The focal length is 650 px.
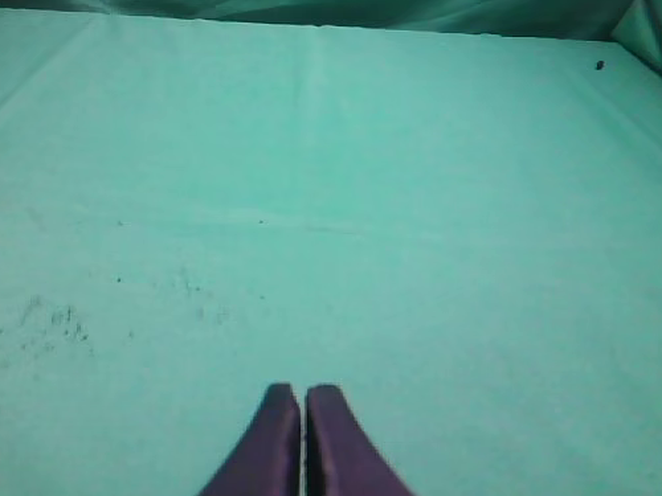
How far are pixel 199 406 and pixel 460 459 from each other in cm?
11.4

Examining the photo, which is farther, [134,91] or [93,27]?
[93,27]

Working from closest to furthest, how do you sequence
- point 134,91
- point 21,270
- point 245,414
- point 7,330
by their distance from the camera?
point 245,414 → point 7,330 → point 21,270 → point 134,91

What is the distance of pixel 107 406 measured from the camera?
285mm

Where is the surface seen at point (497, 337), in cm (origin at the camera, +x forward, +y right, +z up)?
(33.1, 8.3, -4.5)

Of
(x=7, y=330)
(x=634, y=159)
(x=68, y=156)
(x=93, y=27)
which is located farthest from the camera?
(x=93, y=27)

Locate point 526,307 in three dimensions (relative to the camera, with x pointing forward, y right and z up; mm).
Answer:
(350, 103, -31)

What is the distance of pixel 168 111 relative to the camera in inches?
20.07

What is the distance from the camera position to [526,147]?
49.0 cm

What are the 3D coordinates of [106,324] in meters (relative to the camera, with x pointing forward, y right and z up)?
(0.324, -0.113, -0.039)

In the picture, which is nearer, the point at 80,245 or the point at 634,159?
the point at 80,245

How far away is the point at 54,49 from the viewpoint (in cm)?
60.0

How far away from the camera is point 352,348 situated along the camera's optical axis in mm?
320

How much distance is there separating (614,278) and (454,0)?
42.0 cm

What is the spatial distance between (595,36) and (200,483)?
0.642 m

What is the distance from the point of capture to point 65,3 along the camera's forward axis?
712mm

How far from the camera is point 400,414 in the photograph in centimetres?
29.1

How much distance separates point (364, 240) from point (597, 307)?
0.431ft

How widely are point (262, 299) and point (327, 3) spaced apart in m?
0.452

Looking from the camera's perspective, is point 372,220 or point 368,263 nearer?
point 368,263

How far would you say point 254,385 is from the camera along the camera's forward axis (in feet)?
0.981

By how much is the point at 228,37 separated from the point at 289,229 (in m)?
0.324

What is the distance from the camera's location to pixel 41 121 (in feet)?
1.606
